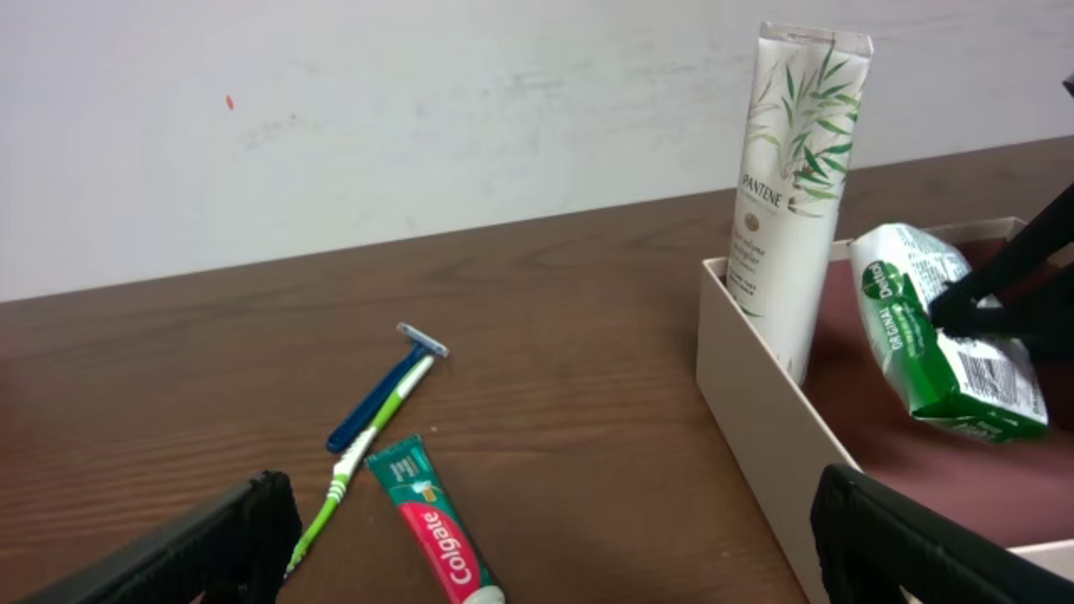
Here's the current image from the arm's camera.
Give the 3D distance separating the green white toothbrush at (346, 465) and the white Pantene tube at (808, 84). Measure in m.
0.307 meters

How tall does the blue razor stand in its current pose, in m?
0.019 meters

